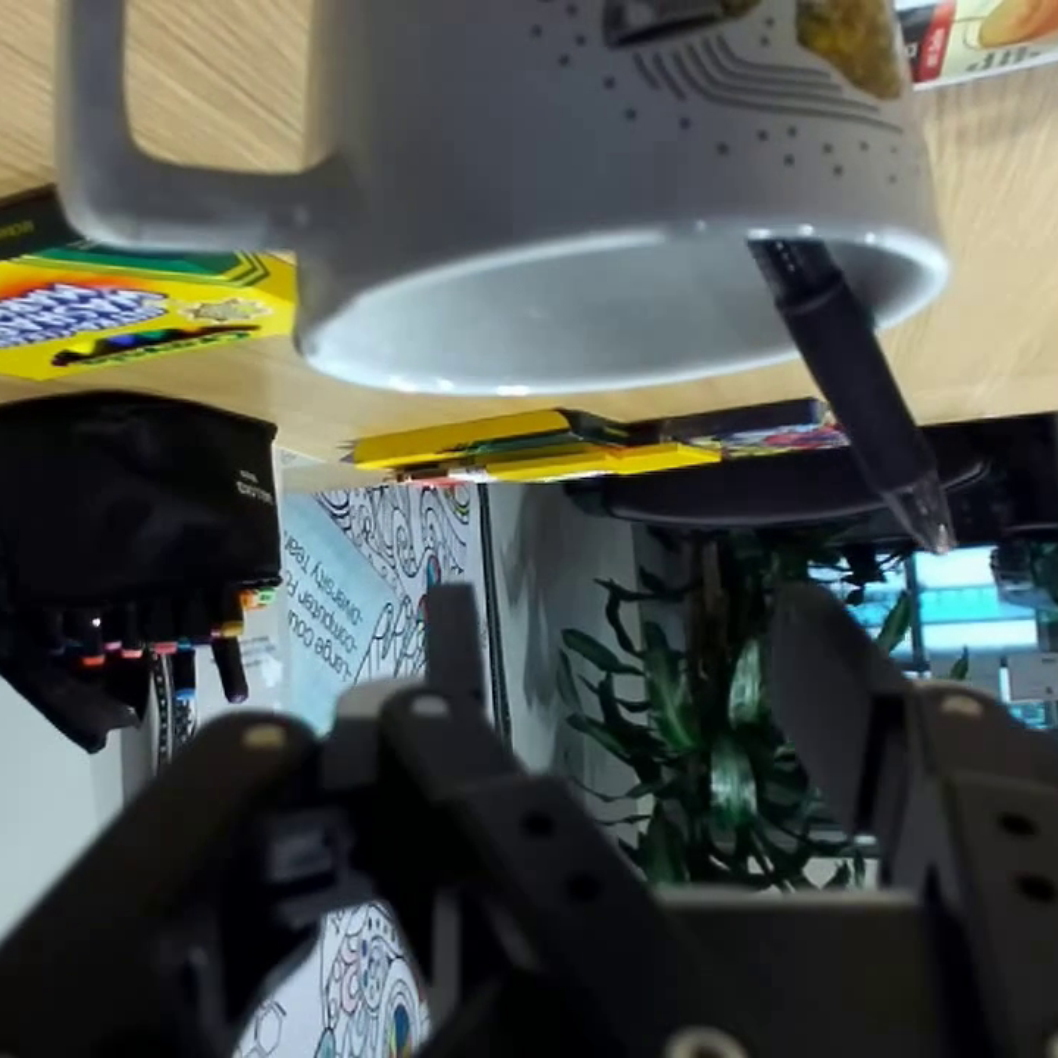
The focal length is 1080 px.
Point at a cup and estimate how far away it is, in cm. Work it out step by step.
Position in the image: (507, 163)
Edge pixels: (59, 198), (935, 198)
Span in pixels = 935 - 59 = 876 px
Real span ~ 10.9 cm
Depth = focal length * real span / span in pixels = 1080 * 10.9 / 876 = 13.4 cm
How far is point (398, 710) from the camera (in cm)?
12.5
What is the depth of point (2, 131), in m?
0.28
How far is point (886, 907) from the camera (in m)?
0.10
